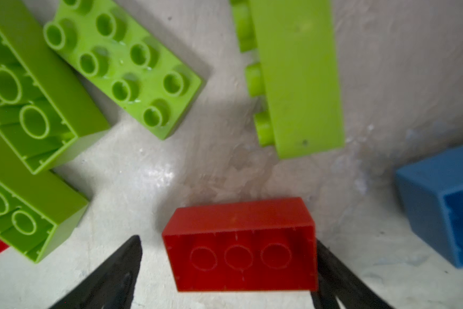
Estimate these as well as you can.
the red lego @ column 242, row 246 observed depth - 8 cm
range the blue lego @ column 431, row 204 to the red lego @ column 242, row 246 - 7 cm
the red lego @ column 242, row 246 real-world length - 7 cm
